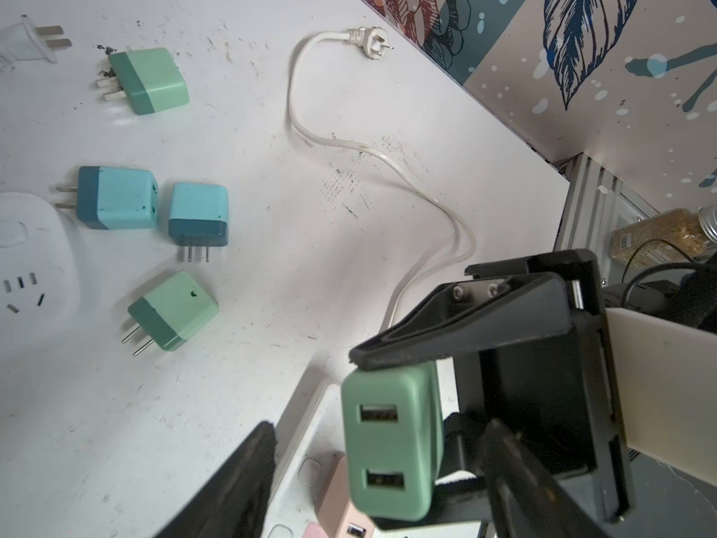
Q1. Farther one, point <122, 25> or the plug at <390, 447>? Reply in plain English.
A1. Probably point <122, 25>.

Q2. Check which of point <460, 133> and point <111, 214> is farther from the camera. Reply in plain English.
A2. Looks like point <460, 133>.

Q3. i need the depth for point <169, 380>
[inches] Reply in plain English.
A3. 9.7 inches or so.

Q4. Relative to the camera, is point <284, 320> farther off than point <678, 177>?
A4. No

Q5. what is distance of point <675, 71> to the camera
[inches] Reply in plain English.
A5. 12.9 inches, roughly.

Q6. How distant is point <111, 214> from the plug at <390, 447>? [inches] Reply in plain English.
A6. Straight line: 10.1 inches.

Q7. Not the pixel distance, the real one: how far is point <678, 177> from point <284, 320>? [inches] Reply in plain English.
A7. It comes to 23.7 inches.

